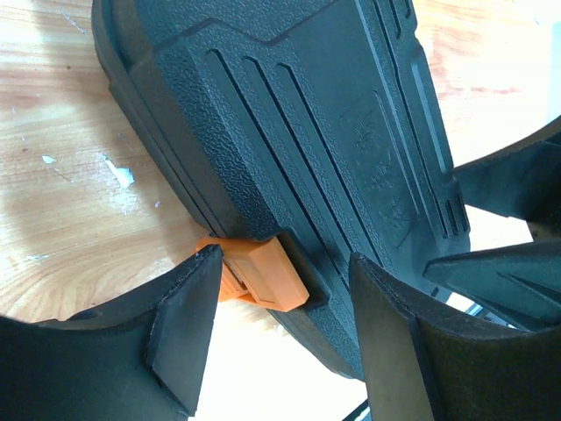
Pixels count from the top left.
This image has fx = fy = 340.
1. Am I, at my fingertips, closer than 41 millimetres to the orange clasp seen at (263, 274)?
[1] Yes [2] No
[1]
